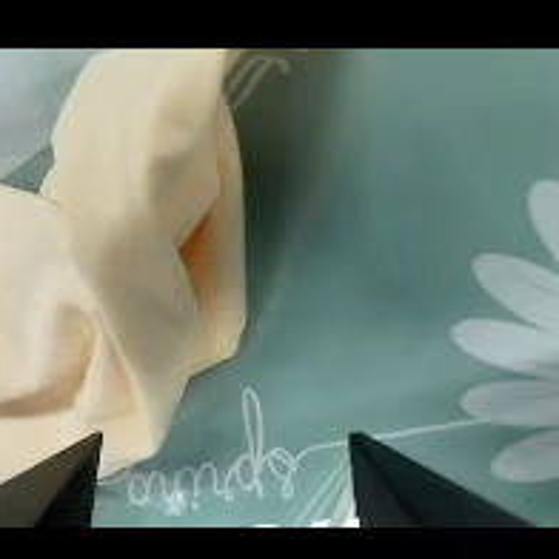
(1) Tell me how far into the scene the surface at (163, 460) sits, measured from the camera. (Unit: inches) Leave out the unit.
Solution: 10
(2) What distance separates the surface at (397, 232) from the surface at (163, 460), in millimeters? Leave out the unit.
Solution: 138
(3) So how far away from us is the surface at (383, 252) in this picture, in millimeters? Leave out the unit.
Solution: 189
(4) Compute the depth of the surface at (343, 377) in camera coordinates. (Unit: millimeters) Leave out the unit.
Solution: 208
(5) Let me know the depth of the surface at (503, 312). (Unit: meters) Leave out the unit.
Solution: 0.18
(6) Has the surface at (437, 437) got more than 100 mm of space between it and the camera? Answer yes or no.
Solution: Yes
